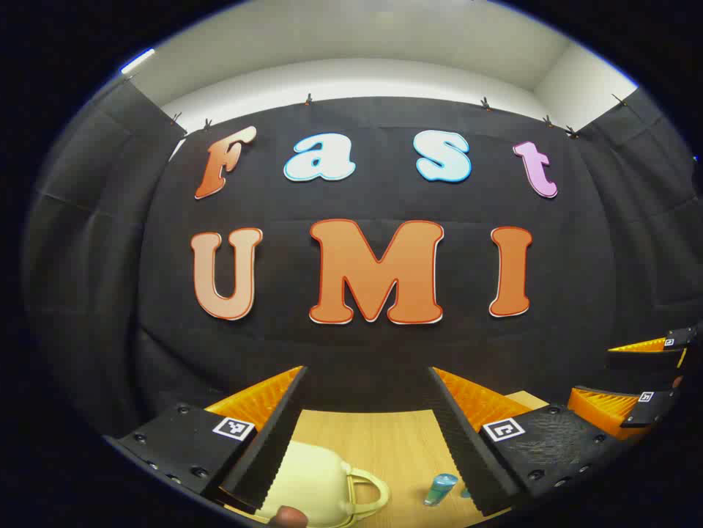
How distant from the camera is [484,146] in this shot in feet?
2.320

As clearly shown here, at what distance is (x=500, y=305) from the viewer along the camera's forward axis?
646 millimetres

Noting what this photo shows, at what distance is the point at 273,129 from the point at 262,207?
0.397 meters

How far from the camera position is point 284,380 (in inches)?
4.82

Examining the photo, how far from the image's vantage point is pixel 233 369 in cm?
70.4

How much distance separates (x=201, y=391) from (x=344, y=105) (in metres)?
1.452

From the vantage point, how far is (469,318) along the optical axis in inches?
26.62

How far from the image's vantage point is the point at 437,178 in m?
0.703

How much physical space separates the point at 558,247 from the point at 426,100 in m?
0.888

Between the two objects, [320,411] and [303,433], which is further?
[320,411]

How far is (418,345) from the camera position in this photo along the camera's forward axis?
0.682 m

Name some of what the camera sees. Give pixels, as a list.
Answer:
- loop handle [370, 493]
- suitcase [311, 484]
- blue-green skin care bottle [441, 488]

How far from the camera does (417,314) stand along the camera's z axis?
2.232ft

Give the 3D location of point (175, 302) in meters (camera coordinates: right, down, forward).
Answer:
(-0.704, 0.165, 0.727)

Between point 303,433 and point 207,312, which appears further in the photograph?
point 207,312

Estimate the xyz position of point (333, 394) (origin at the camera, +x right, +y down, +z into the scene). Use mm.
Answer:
(-70, 507, 688)

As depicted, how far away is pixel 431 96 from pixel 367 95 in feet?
0.964
